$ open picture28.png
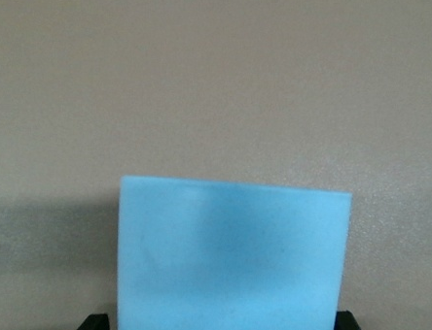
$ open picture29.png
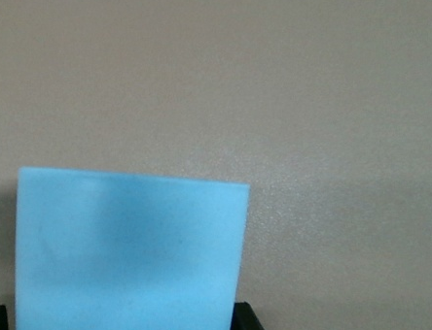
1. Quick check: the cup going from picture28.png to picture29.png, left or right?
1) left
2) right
1)
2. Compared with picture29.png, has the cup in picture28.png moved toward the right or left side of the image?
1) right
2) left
1)
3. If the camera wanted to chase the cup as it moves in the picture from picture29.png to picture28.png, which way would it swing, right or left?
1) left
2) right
2)
